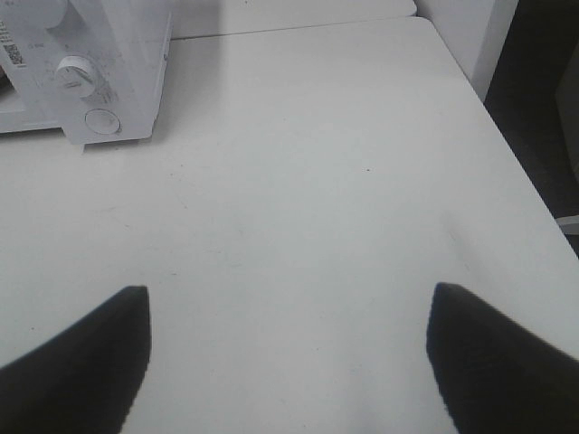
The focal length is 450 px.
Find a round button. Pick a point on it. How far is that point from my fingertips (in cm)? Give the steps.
Where the fingertips would meet: pixel (290, 316), depth ≈ 12.0 cm
Round button: pixel (101, 121), depth ≈ 49.6 cm
Forward = object depth - fingertip depth = 49.6 - 12.0 = 37.6 cm
Right of the fingertips ≈ -20.5 cm
Down from the fingertips ≈ -11.6 cm
Straight-line distance = sqrt(forward^2 + right^2 + down^2) = sqrt(37.6^2 + (-20.5)^2 + (-11.6)^2) = 44.4 cm
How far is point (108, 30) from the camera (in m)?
0.422
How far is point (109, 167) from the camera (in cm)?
51.4
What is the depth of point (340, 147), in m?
0.512
